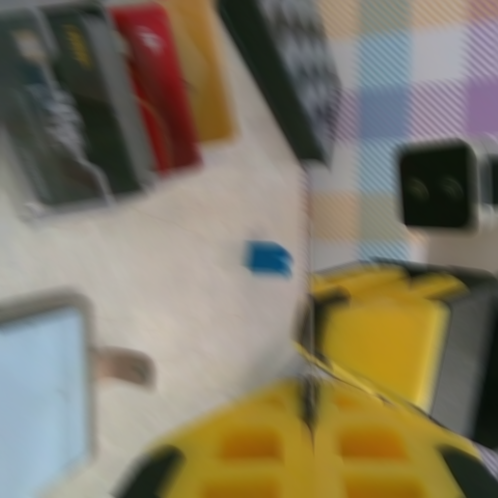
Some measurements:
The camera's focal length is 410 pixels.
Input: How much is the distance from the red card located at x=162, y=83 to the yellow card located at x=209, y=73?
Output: 1.3 in
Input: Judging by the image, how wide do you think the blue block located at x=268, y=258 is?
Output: 1.9 in
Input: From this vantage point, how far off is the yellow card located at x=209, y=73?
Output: 10.0 in
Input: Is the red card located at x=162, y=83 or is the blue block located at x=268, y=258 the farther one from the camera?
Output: the blue block
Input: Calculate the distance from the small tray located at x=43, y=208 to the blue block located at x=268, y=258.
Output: 10.8 in
